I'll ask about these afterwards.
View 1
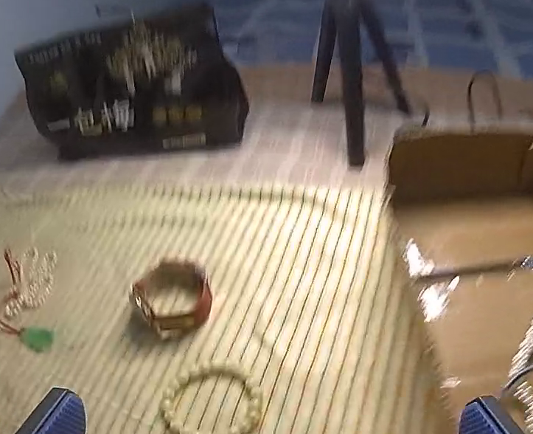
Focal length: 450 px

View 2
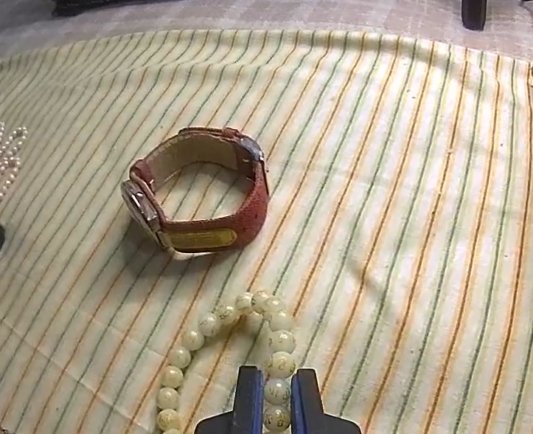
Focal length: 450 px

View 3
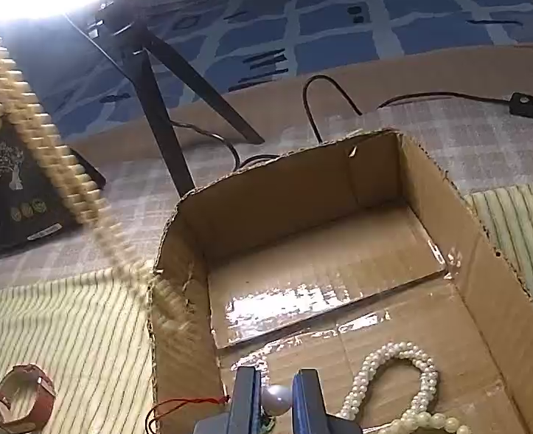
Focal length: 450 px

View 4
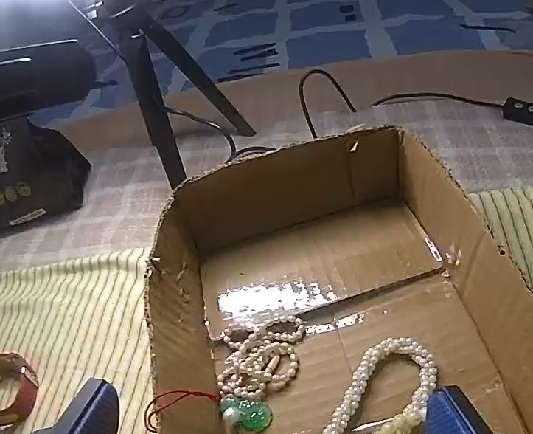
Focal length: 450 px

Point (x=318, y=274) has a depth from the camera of 29.2 cm.
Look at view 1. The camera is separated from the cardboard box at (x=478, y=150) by 33.2 cm.
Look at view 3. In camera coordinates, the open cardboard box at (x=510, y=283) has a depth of 19.2 cm.
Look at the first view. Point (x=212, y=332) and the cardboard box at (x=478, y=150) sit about 24.7 cm from each other.
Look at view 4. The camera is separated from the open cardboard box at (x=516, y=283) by 19.4 cm.
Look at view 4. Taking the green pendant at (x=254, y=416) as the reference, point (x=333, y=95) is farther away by 23.1 cm.
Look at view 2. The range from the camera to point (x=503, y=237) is 15.8 cm.
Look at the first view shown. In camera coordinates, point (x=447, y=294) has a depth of 28.8 cm.
